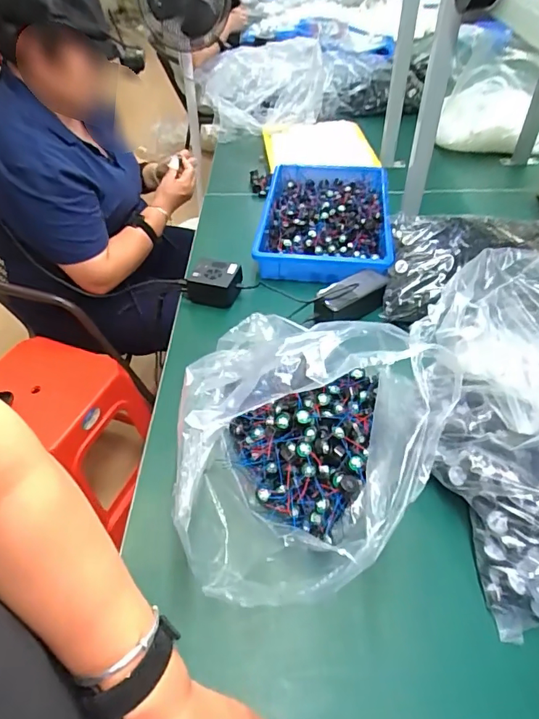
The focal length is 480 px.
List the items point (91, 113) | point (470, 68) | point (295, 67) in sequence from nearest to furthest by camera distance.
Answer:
1. point (91, 113)
2. point (470, 68)
3. point (295, 67)

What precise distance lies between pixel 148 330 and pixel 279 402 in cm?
60.8

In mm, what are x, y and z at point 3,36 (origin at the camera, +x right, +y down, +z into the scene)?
(-481, -585, 867)

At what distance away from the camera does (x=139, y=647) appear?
1.038 ft

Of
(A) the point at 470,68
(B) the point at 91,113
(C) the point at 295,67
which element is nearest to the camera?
(B) the point at 91,113

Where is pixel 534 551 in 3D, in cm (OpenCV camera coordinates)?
(25.2, 18.3, 45.6)

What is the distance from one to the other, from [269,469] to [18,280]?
0.826 metres

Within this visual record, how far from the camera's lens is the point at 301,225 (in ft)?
3.129

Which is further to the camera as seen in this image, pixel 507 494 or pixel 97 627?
pixel 507 494

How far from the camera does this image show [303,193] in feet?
3.427

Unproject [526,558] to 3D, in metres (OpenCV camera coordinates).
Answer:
(0.246, 0.191, 0.460)

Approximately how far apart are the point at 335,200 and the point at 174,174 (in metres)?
0.400

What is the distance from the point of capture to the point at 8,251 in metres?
1.027

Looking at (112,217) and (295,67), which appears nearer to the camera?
(112,217)

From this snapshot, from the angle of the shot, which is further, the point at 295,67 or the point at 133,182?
the point at 295,67

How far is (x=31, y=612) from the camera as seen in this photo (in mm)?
284

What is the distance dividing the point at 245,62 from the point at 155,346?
0.902 m

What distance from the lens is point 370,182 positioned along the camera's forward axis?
3.360 feet

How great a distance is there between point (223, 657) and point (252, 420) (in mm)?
249

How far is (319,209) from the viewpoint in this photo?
985 millimetres

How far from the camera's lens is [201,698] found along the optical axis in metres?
0.354

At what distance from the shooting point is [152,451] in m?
0.959

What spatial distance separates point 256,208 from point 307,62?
22.31 inches
